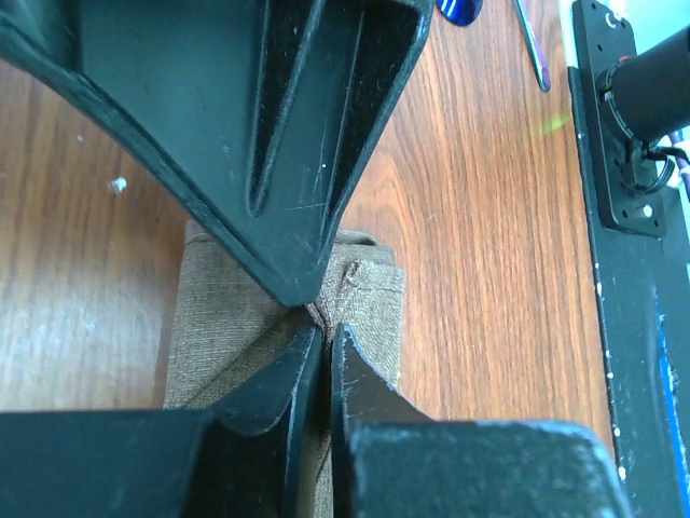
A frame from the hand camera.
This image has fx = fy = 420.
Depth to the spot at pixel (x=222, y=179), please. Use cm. 8.7 cm
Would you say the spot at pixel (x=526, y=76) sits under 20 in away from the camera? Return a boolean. true
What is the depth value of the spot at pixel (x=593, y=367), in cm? 26.5 cm
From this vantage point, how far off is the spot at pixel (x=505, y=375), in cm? 22.8 cm
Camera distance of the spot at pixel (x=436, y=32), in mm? 261 mm
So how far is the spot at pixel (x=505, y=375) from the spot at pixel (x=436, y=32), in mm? 210 mm
